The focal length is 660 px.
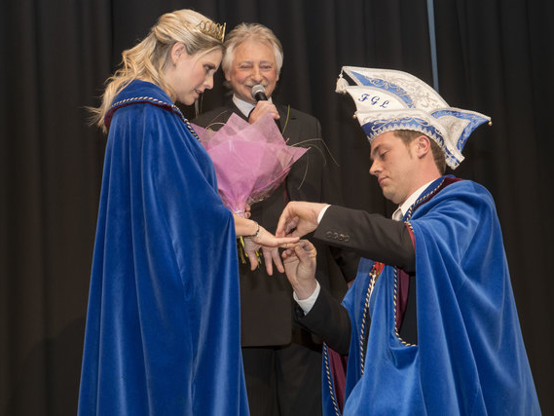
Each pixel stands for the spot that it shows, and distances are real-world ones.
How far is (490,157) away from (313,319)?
2146mm

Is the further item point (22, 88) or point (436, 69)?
point (436, 69)

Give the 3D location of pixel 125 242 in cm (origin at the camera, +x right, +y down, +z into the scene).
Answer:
(-43, 10, 186)

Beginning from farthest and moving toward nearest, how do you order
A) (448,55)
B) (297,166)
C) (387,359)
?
(448,55)
(297,166)
(387,359)

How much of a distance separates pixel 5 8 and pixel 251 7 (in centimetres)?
121

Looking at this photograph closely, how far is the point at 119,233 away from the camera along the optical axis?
73.3 inches

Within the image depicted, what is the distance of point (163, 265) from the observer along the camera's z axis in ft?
5.84

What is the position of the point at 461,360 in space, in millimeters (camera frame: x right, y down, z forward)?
(492, 406, 1750)

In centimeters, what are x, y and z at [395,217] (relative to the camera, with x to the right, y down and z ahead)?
(40, 3, 221)

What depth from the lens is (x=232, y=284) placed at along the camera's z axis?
1878 mm

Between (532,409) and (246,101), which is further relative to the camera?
(246,101)

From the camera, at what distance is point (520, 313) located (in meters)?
3.79

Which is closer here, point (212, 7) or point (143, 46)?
point (143, 46)

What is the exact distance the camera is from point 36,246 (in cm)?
311

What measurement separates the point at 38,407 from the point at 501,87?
119 inches

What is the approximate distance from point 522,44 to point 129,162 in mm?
2925

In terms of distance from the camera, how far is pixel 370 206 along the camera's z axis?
3527 millimetres

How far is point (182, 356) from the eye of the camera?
1.77m

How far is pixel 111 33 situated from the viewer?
3.30m

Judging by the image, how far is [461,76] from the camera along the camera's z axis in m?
3.83

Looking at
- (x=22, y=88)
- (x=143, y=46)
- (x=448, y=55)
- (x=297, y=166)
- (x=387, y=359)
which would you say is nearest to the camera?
(x=387, y=359)

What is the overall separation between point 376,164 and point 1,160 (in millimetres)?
1889

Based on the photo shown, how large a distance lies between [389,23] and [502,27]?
77cm
